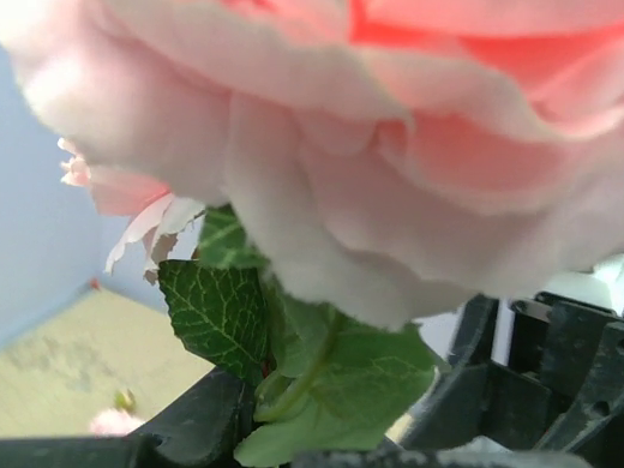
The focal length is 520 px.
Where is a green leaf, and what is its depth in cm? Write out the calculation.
Pixel: (216, 304)
Edge pixels: (171, 322), (267, 322)
Size in pixels = 267 − 171 = 96 px
Physical size ≈ 1.8 cm
Depth = focal length × physical size ÷ size in pixels = 520 × 1.8 ÷ 96 = 9.8 cm
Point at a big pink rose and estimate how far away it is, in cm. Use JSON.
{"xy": [436, 117], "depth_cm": 5.4}
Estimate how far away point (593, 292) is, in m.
0.282
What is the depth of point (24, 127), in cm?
75.4
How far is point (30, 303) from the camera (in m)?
0.876
